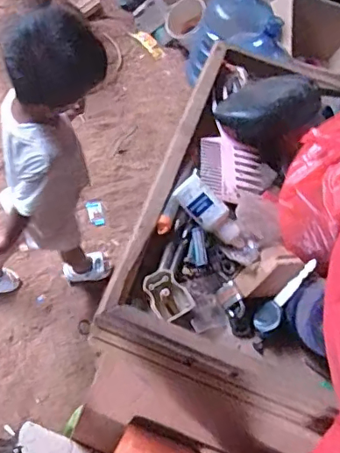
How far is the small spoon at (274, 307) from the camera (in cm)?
45.8
